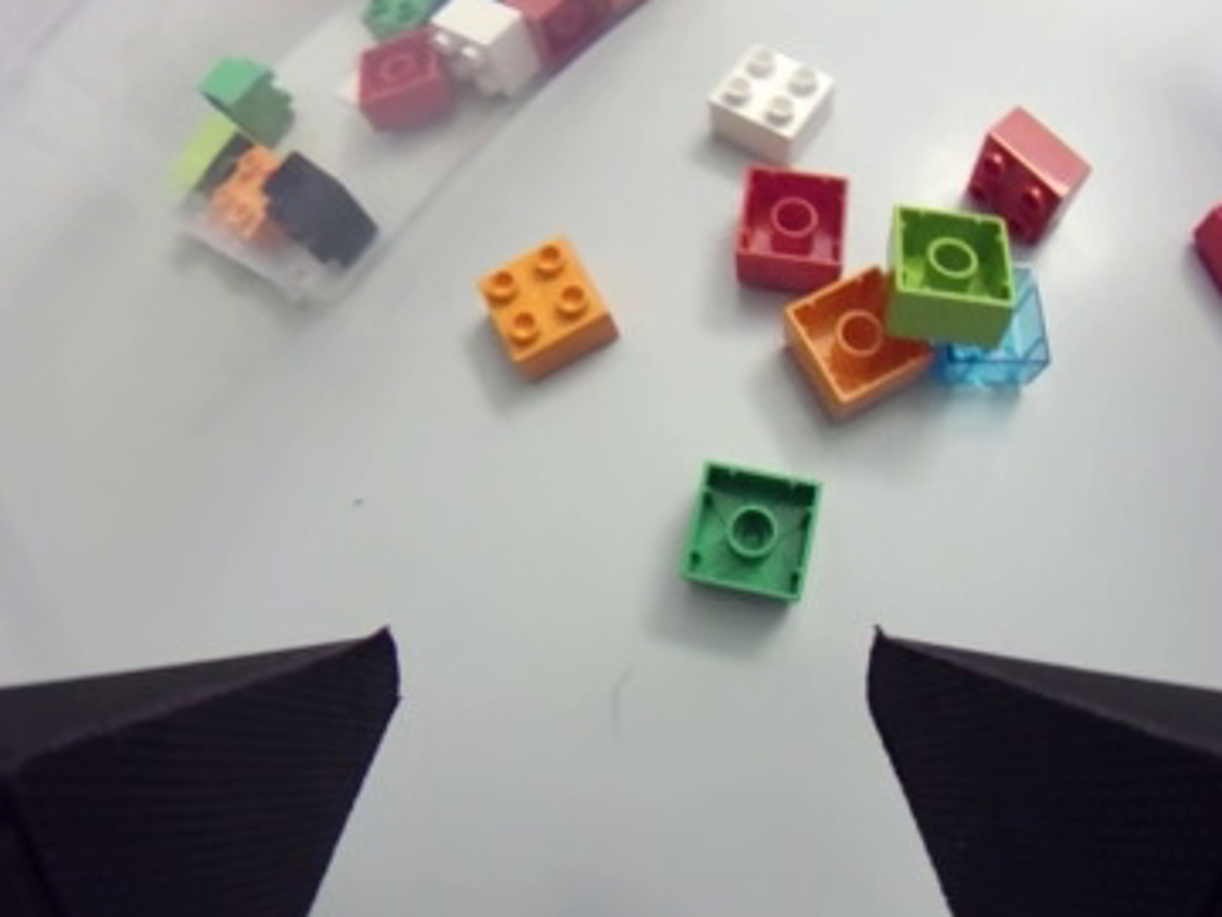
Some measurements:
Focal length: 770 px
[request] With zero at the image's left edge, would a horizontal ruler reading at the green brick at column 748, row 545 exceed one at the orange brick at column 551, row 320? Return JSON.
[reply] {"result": "yes"}
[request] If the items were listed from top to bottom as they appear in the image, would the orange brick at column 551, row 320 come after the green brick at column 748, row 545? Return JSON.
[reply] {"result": "no"}
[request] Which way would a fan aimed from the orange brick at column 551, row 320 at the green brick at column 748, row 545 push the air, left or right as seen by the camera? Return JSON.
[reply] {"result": "right"}
